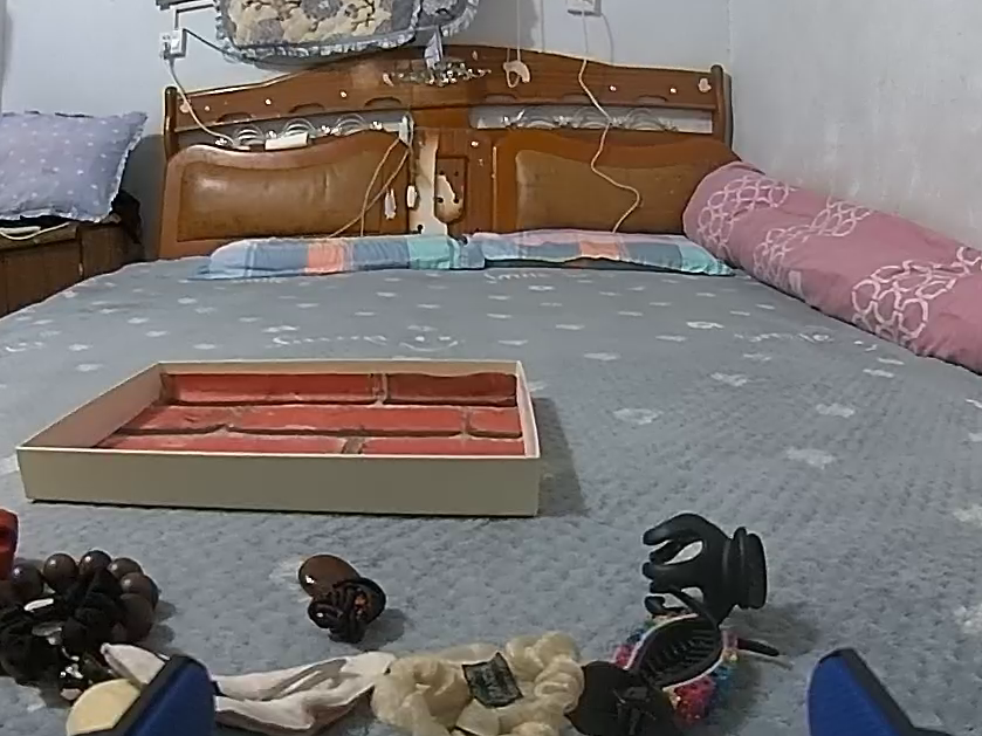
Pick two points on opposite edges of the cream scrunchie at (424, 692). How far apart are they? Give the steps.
Actual size: about 4.9 cm
Edges: (404, 731), (575, 705)
Size in pixels = sqrt((575 - 404)^2 + (731 - 705)^2) = 173 px
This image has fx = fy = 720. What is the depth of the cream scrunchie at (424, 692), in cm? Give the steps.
Depth = focal length * actual size / size in pixels = 720 * 4.9 / 173 = 20.4 cm
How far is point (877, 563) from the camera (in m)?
0.327
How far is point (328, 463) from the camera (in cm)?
38.6
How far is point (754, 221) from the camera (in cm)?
160.0
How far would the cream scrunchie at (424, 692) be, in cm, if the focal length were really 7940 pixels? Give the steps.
Depth = focal length * actual size / size in pixels = 7940 * 4.9 / 173 = 224.9 cm
